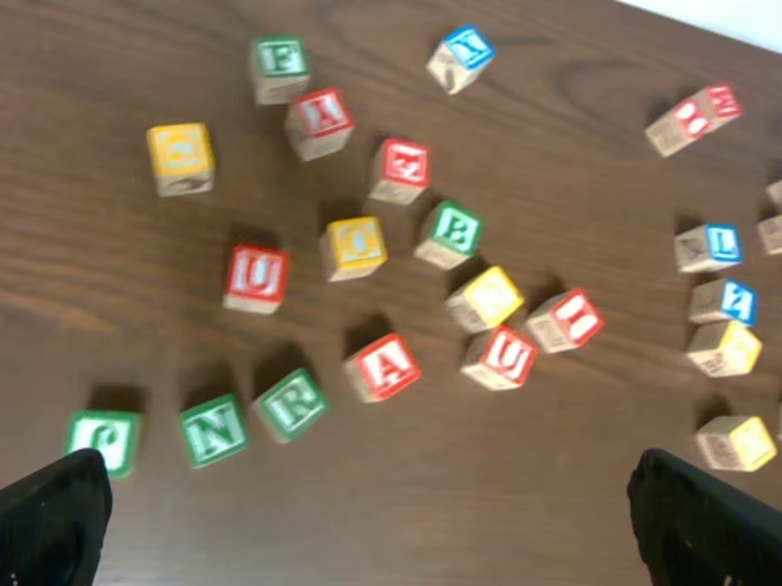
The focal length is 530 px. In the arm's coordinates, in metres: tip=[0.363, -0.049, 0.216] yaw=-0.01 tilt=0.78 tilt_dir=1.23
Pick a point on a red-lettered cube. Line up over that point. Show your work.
Red-lettered cube: at (254, 290)
Where the gripper would land: (245, 452)
Offset right in the image ≈ -0.003 m
Offset up in the image ≈ 0.087 m
Image right, in the arm's axes = (cos(yaw), sin(yaw)) = (cos(-0.01), sin(-0.01)) = (1.000, -0.010)
Image up, in the arm's axes = (-sin(yaw), cos(yaw)) = (0.010, 1.000)
Move = offset right × image right + offset up × image up = -0.003 × (1.000, -0.010) + 0.087 × (0.010, 1.000) = (-0.002, 0.087) m
New position = tip + move = (0.363, -0.049) + (-0.002, 0.087) = (0.361, 0.038) m
Distance to move = √((-0.002)² + 0.087²) = 0.087 m
Lined up before moving (within 0.02 m)? 0.087 ≥ 0.02, so no
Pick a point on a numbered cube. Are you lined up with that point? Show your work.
Numbered cube: at (178, 144)
Where the gripper would land: (245, 452)
Offset right in the image ≈ -0.052 m
Offset up in the image ≈ 0.168 m
Image right, in the arm's axes = (cos(yaw), sin(yaw)) = (cos(-0.01), sin(-0.01)) = (1.000, -0.010)
Image up, in the arm's axes = (-sin(yaw), cos(yaw)) = (0.010, 1.000)
Move = offset right × image right + offset up × image up = -0.052 × (1.000, -0.010) + 0.168 × (0.010, 1.000) = (-0.050, 0.169) m
New position = tip + move = (0.363, -0.049) + (-0.050, 0.169) = (0.313, 0.120) m
Distance to move = √((-0.050)² + 0.169²) = 0.176 m
Lined up (within 0.02 m)? 0.176 ≥ 0.02, so no
